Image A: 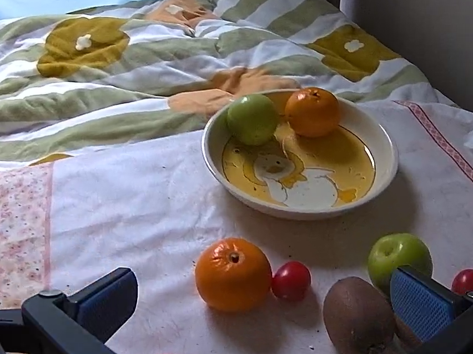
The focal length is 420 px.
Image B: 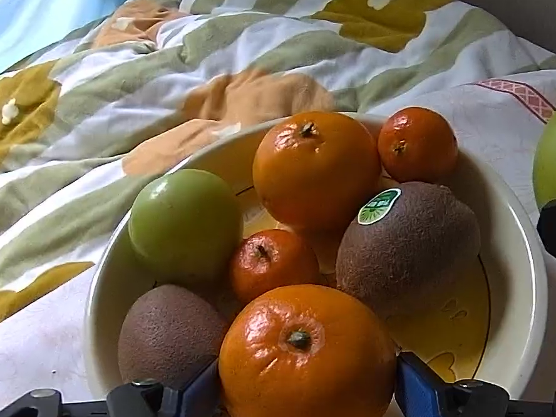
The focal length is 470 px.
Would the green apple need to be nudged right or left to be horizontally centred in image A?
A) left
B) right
A)
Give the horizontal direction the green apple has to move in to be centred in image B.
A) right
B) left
A)
